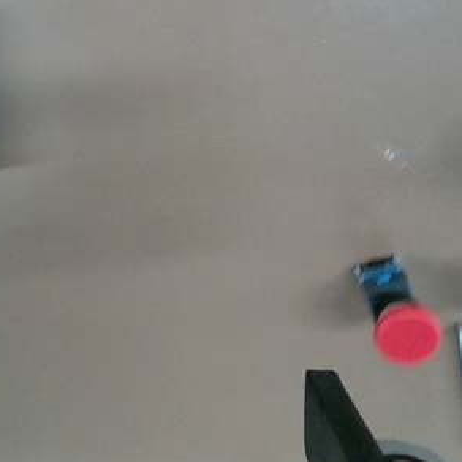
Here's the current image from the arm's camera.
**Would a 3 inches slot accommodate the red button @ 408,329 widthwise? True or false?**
true

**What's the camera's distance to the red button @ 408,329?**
356 millimeters

